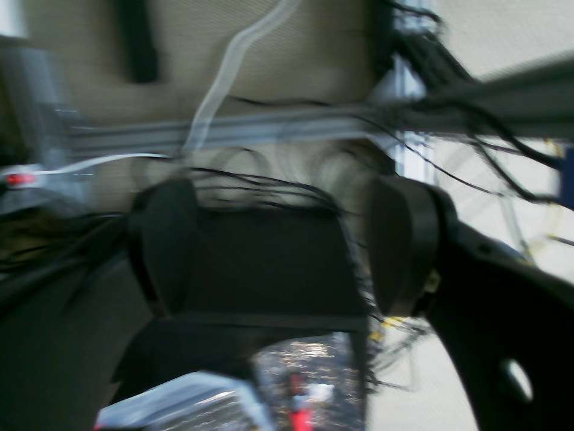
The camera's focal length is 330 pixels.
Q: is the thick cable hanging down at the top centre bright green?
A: No, it's whitish.
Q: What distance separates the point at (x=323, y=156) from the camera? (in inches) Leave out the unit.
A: 30.1
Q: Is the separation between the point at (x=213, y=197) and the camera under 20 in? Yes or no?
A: No.
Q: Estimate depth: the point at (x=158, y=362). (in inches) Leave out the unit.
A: 13.8
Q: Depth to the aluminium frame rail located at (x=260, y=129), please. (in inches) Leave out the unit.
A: 30.1
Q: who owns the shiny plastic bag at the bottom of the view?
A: I can't tell who owns the bag from a photo.
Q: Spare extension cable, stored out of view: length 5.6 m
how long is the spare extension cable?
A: The spare extension cable is 5.6 m long.
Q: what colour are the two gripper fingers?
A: They're black.
